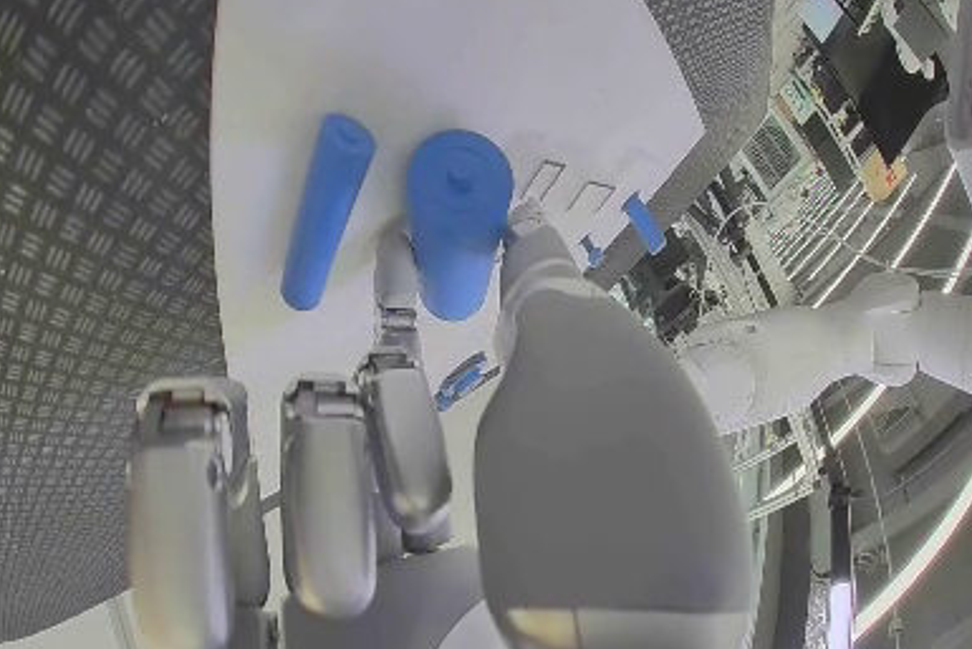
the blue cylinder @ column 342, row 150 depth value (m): 0.072
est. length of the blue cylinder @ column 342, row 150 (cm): 5.0
